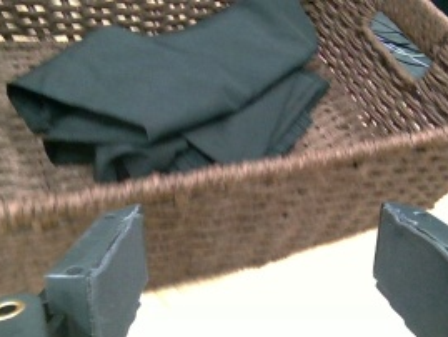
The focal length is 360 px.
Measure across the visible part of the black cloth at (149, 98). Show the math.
Real size: about 23.7 cm
Endpoints: (27, 123), (301, 69)
Apparent size = sqrt((301 - 27)^2 + (123 - 69)^2) = 279 px
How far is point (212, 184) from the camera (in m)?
0.151
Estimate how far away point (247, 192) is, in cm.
16.8
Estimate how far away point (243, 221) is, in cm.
19.4
